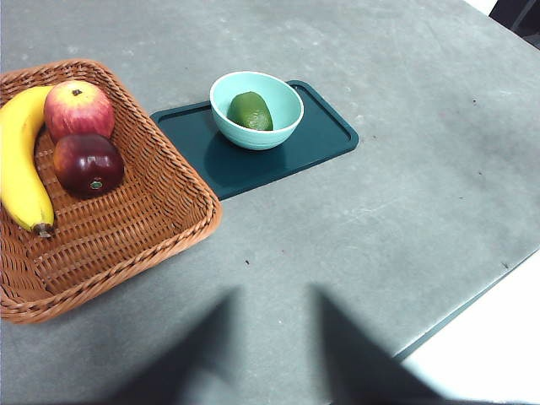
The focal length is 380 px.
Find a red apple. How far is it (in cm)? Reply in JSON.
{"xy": [79, 110], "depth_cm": 39.2}
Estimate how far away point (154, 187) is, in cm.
41.4
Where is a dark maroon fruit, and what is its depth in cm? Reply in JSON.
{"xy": [88, 165], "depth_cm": 36.8}
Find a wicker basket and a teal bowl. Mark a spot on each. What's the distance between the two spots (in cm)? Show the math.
Wicker basket: at (159, 212), depth ≈ 41.2 cm
Teal bowl: at (288, 105), depth ≈ 51.1 cm
Gap across the image ≈ 19.9 cm
Depth gap = 51.1 − 41.2 = 9.9 cm
Total distance = √(gap across the image² + depth gap²) = √(19.9² + 9.9²) = 22.2 cm
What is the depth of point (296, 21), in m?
0.748
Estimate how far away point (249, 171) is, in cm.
47.9
